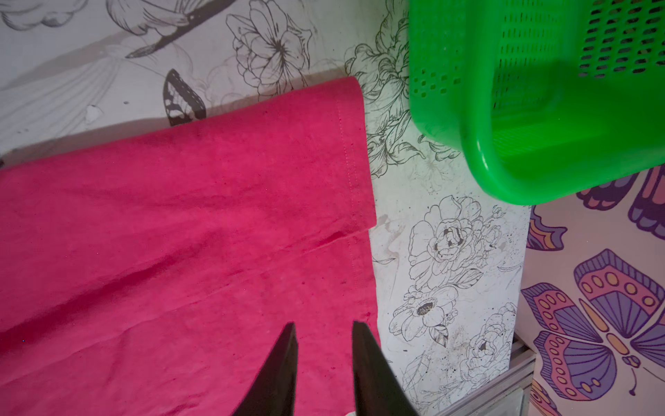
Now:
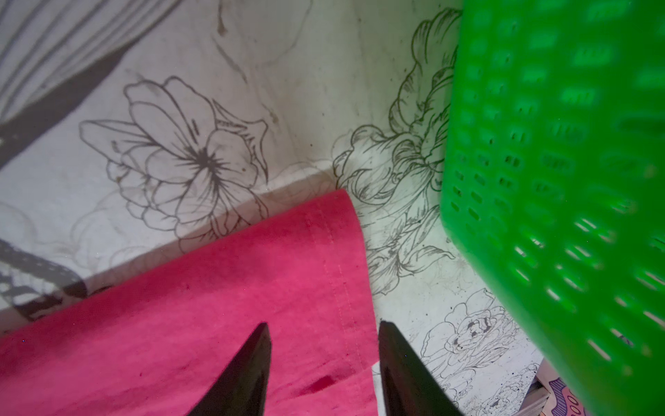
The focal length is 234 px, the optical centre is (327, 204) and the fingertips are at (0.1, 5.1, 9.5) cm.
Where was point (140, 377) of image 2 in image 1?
[224, 186]
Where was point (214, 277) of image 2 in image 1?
[275, 118]
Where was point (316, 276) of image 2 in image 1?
[334, 134]
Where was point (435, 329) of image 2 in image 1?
[418, 227]
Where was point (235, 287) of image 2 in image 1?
[287, 130]
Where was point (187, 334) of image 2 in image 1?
[255, 159]
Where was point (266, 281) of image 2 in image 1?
[304, 132]
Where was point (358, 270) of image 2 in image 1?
[360, 134]
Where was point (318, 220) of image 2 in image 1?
[337, 91]
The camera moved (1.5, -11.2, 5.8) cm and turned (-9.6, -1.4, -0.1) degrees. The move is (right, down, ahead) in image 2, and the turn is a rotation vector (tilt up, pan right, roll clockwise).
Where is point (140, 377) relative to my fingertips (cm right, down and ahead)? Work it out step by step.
Match in image 1: (224, 186)
Lens distortion: small
Without the rotation = (224, 186) rotated by (9.6, 1.4, 0.1) degrees = (228, 146)
Shift in y = 146 - 377 = -231 px
Pixels from centre = 146 - 204 = -58 px
Depth = (focal length * move down - pixels from centre * move ahead) / shift = (234 * (-11.2) - (-58) * 5.8) / (-231) = (-2620.8 - (-336.4)) / (-231) = -2284.4 / (-231) = 9.9 cm
Right of the camera ~ -7.9 cm
Down from the camera ~ 6.8 cm
Offset = (right, down, depth) - fingertips = (-7.9, 6.8, 9.9) - (0.1, 5.1, 9.5) = (-8.0, 1.7, 0.4) cm
Between the fingers? no
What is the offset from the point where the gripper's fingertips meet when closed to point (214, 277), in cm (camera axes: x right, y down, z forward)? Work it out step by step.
Match in image 1: (275, 118)
Lens distortion: small
Without the rotation = (275, 118) rotated by (9.6, 1.4, 0.1) degrees = (277, 71)
Shift in y = 71 - 277 = -206 px
Pixels from centre = 71 - 204 = -133 px
Depth = (focal length * move down - pixels from centre * move ahead) / shift = (234 * (-11.2) - (-133) * 5.8) / (-206) = (-2620.8 - (-771.4)) / (-206) = -1849.4 / (-206) = 9.0 cm
Right of the camera ~ -4.3 cm
Down from the camera ~ 2.6 cm
Offset = (right, down, depth) - fingertips = (-4.3, 2.6, 9.0) - (0.1, 5.1, 9.5) = (-4.4, -2.5, -0.5) cm
Between the fingers? no
